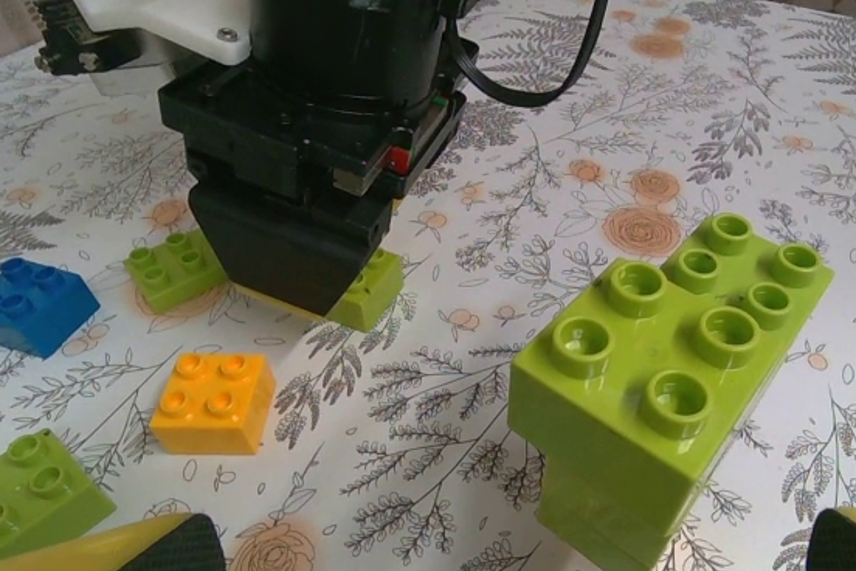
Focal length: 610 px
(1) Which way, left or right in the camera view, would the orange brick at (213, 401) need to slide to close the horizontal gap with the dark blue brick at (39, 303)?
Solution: Left
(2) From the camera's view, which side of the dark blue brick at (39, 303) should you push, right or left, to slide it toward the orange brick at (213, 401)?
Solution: Left
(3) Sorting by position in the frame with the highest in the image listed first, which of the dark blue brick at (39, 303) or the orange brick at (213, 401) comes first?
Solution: The dark blue brick
